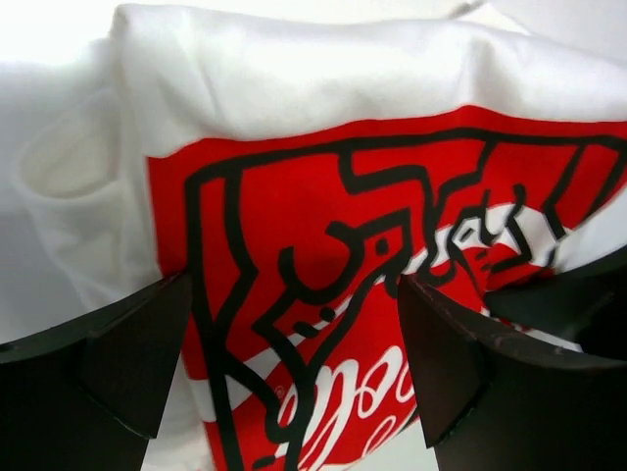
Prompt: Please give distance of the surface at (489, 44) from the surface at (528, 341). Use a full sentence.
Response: Measured in 3D, the distance from the surface at (489, 44) to the surface at (528, 341) is 5.6 inches.

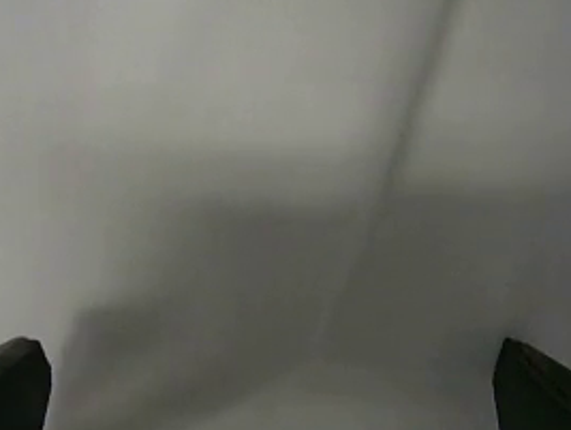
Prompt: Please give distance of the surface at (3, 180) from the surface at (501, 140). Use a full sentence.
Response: Measured in 3D, the distance from the surface at (3, 180) to the surface at (501, 140) is 3.6 inches.

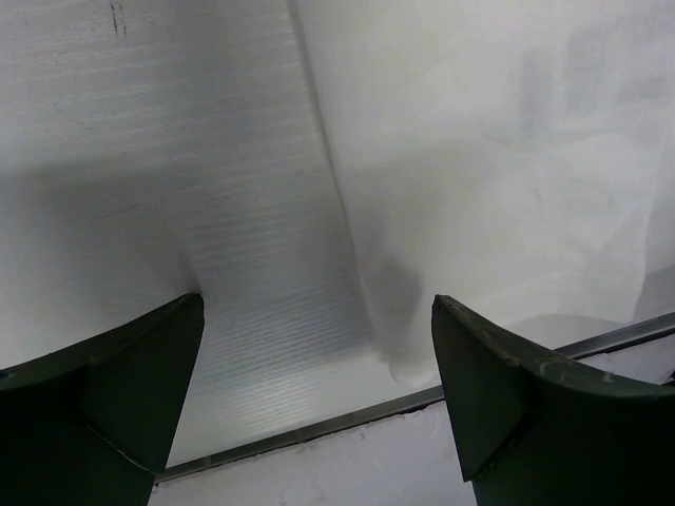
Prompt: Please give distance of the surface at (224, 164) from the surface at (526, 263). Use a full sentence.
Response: Measured in 3D, the distance from the surface at (224, 164) to the surface at (526, 263) is 5.5 inches.

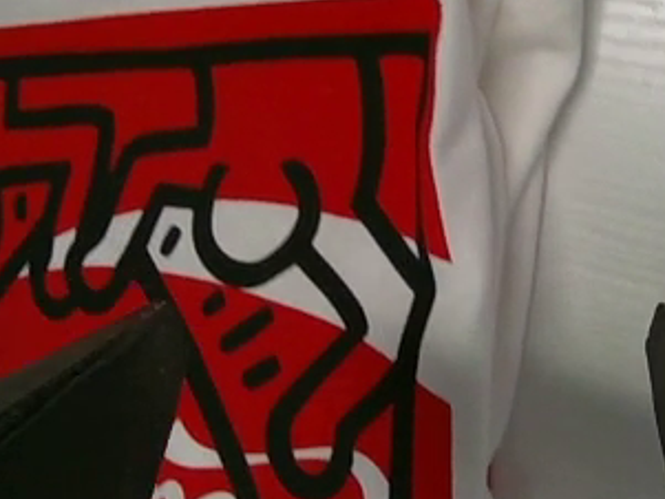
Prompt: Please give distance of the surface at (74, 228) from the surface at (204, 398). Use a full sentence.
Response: Measured in 3D, the distance from the surface at (74, 228) to the surface at (204, 398) is 3.0 inches.

